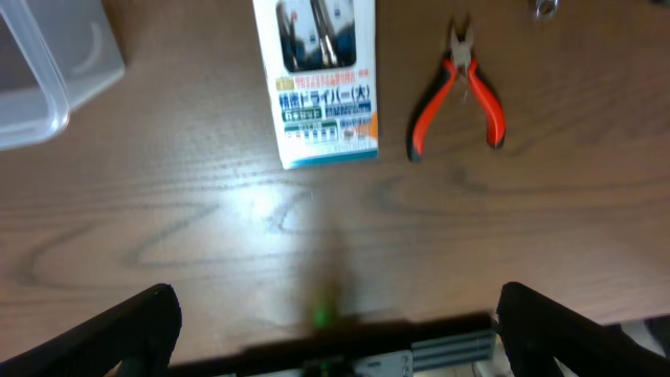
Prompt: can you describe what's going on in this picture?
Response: it's a view looking down at a shiny brown wood-grain surface, with a few items laid out near the top. there's a clear plastic container, a package with japanese writing and a small hand tool, and dark gripper fingers poke in from the bottom corners. a bright light is reflecting off the surface too.

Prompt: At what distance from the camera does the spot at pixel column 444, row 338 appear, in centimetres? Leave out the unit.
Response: 38.4

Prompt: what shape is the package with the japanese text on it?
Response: a tall, flat rectangle

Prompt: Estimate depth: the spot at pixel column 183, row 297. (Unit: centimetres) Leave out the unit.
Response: 34.3

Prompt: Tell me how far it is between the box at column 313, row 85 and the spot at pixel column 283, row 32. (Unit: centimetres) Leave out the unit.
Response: 3.8

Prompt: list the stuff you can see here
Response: a clear plastic container, a white and blue package, red and black handled pliers or cutters, a small metal piece, a wooden surface and two black gripper fingers.

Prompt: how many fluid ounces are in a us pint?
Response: there are 16 us fluid ounces in a us pint.

